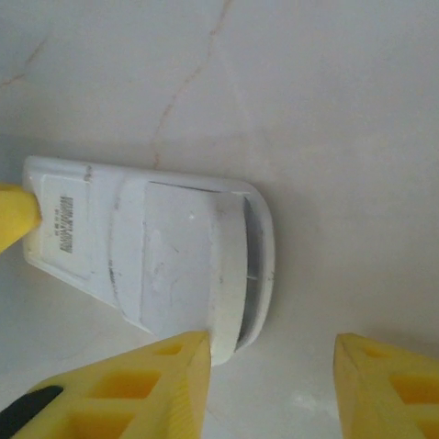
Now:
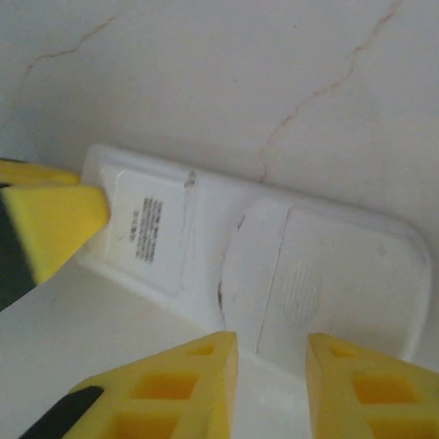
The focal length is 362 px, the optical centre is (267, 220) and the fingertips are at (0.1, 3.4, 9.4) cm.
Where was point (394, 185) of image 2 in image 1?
[249, 151]
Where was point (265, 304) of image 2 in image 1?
[140, 275]
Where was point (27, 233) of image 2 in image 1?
out of view
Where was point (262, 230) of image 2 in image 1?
[131, 208]
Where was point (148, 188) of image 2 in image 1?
[62, 187]
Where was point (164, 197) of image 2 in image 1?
[73, 193]
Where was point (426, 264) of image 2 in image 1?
[263, 221]
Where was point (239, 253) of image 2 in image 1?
[119, 232]
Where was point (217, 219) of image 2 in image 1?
[105, 204]
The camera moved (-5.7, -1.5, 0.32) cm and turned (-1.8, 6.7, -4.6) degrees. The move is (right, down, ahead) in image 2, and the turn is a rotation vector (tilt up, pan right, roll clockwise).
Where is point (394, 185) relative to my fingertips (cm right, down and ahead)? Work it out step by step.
In image 1: (249, 151)
Lens distortion: small
Without the rotation = (249, 151) rotated by (1.8, -6.7, 4.6) degrees = (212, 135)
Parallax in x = 212 − 394 = -182 px
Pixels from centre = 212 − 267 = -55 px
Depth = (focal length × move right − pixels from centre × move ahead) ÷ parallax = (362 × (-5.7) − (-55) × 0.32) ÷ (-182) = (-2063.4 − (-17.6)) ÷ (-182) = -2045.8 ÷ (-182) = 11.2 cm
Right of the camera = (x − centre x) × depth ÷ focal length = (394 − 267) × 11.2 ÷ 362 = 3.9 cm
Down from the camera = (y − centre y) × depth ÷ focal length = (185 − 220) × 11.2 ÷ 362 = -1.1 cm
From the fingertips = (right, down, depth) − fingertips = (3.9, -1.1, 11.2) − (0.1, 3.4, 9.4) = (3.8, -4.5, 1.8) cm
Would the fingertips close on that exact spot? no
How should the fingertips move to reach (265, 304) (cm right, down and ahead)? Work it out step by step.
In image 1: (140, 275)
Lens distortion: small
Without the rotation = (140, 275) rotated by (1.8, -6.7, 4.6) degrees = (87, 253)
Parallax in x = 87 − 265 = -178 px
Pixels from centre = 87 − 267 = -180 px
Depth = (focal length × move right − pixels from centre × move ahead) ÷ parallax = (362 × (-5.7) − (-180) × 0.32) ÷ (-178) = (-2063.4 − (-57.6)) ÷ (-178) = -2005.8 ÷ (-178) = 11.3 cm
Right of the camera = (x − centre x) × depth ÷ focal length = (265 − 267) × 11.3 ÷ 362 = -0.1 cm
Down from the camera = (y − centre y) × depth ÷ focal length = (304 − 220) × 11.3 ÷ 362 = 2.6 cm
From the fingertips = (right, down, depth) − fingertips = (-0.1, 2.6, 11.3) − (0.1, 3.4, 9.4) = (-0.2, -0.8, 1.9) cm
Would the fingertips close on that exact spot? no
